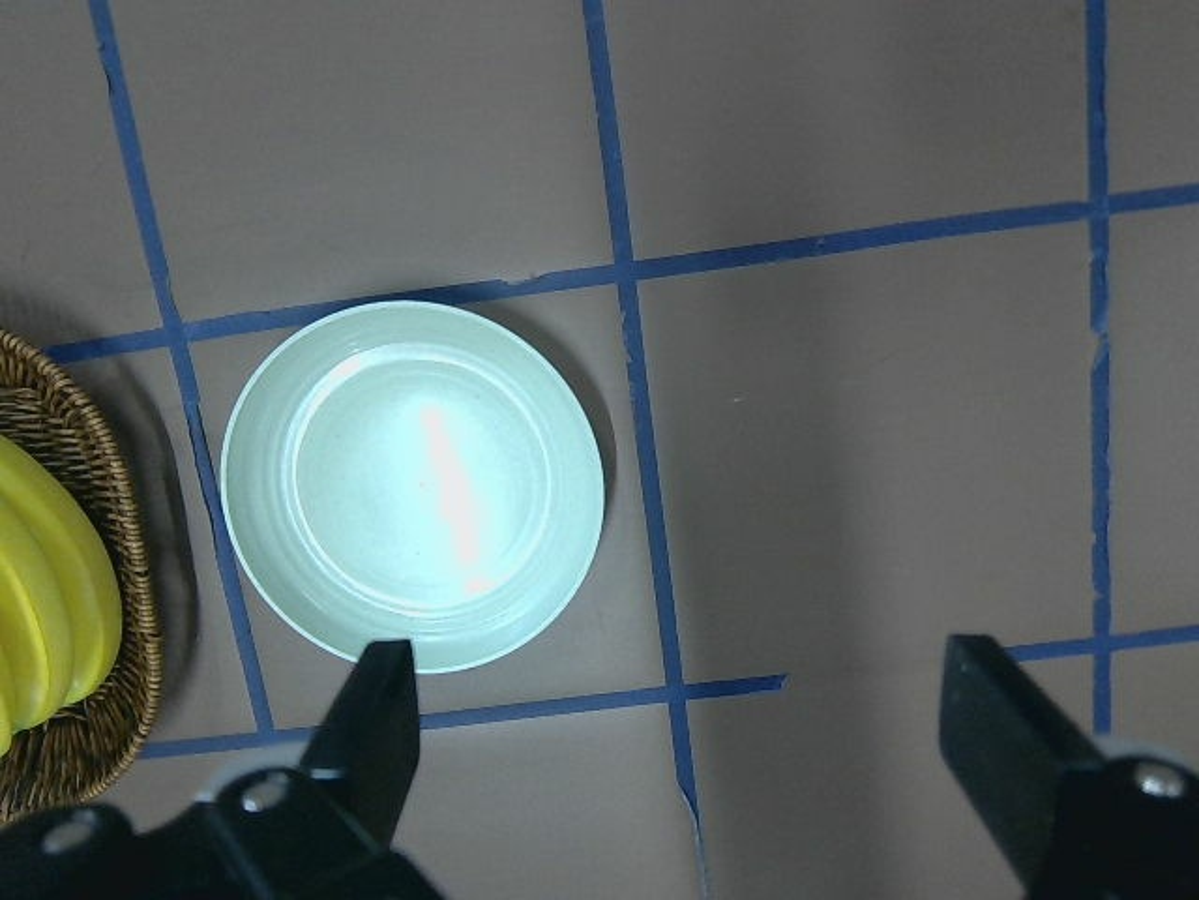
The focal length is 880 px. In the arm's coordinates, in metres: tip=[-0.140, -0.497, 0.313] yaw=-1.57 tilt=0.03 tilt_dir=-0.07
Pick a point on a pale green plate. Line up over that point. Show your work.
Pale green plate: at (414, 480)
Going straight down, the gripper lands at: (648, 416)
Gap right in the image ≈ -0.125 m
Gap up in the image ≈ -0.033 m
Image right, in the arm's axes = (cos(yaw), sin(yaw)) = (cos(-1.57), sin(-1.57)) = (0.001, -1.000)
Image up, in the arm's axes = (-sin(yaw), cos(yaw)) = (1.000, 0.001)
Move = gap right * image right + gap up * image up = -0.125 * (0.001, -1.000) + (-0.033) * (1.000, 0.001) = (-0.033, 0.125) m
New position = tip + move = (-0.140, -0.497) + (-0.033, 0.125) = (-0.173, -0.372) m
Distance to move = sqrt((-0.033)^2 + 0.125^2) = 0.129 m
Lined up before the move (within 0.02 m)? 0.129 >= 0.02, so no
